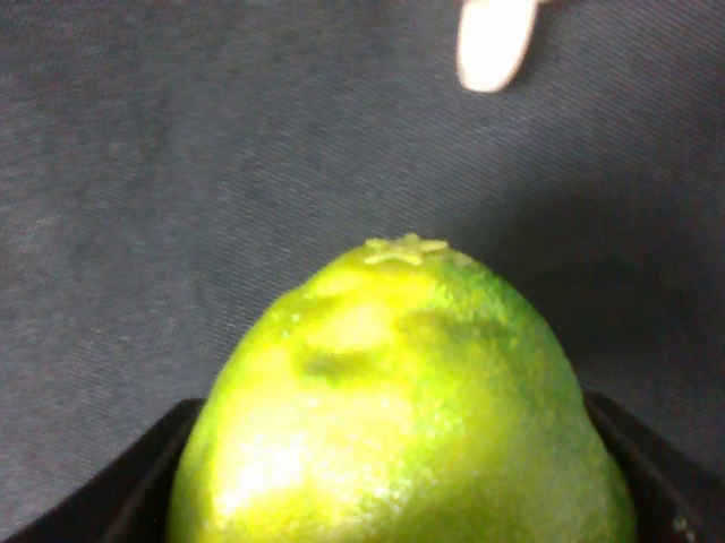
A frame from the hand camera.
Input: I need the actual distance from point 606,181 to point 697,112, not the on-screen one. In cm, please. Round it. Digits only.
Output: 4
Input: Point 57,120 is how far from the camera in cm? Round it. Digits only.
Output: 24
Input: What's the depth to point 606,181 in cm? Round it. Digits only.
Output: 25
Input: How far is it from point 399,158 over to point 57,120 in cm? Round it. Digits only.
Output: 12
